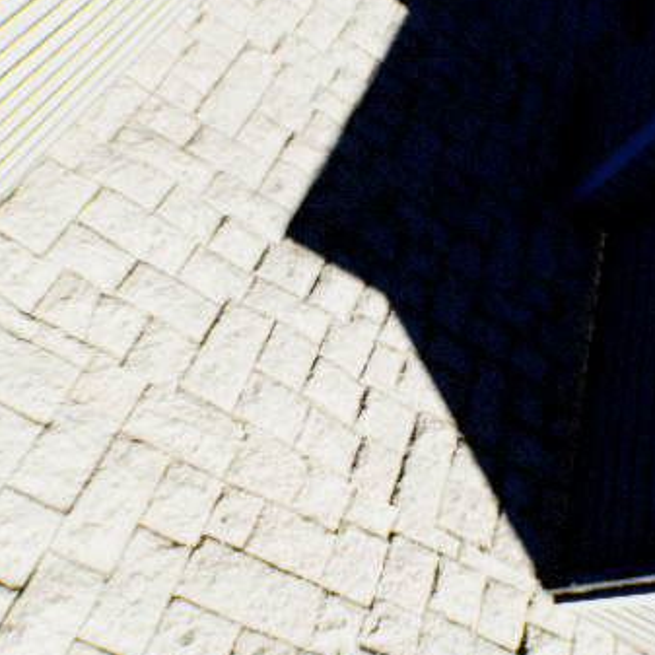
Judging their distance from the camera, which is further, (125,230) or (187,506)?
(125,230)

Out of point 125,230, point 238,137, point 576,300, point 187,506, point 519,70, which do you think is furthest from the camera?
point 519,70

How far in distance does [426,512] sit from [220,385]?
1.74m

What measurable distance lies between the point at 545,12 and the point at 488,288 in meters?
5.01

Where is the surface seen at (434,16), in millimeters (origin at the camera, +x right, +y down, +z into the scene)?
(1279, -3652, 7364)

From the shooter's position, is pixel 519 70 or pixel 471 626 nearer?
pixel 471 626

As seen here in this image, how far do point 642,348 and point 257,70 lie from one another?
422 centimetres

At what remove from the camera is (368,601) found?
4.03 m

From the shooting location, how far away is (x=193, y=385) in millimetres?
4254

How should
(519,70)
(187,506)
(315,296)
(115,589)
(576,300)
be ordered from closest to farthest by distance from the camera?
1. (115,589)
2. (187,506)
3. (315,296)
4. (576,300)
5. (519,70)

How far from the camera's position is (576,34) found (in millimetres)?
8541

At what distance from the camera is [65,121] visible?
4.63 metres

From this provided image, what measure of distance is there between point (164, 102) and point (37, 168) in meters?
1.24

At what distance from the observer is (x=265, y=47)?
6.01 metres

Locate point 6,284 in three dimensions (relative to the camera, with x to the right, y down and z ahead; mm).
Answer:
(-2043, -267, 4097)

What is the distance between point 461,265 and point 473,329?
663mm

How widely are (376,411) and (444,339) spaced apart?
994 mm

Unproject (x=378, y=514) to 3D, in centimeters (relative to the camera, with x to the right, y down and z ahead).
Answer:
(37, 132, 433)

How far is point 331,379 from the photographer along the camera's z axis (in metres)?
4.67

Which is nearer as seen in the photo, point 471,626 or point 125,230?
point 471,626

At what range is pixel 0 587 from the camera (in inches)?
132

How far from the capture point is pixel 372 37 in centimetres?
672

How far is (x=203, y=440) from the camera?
411 cm
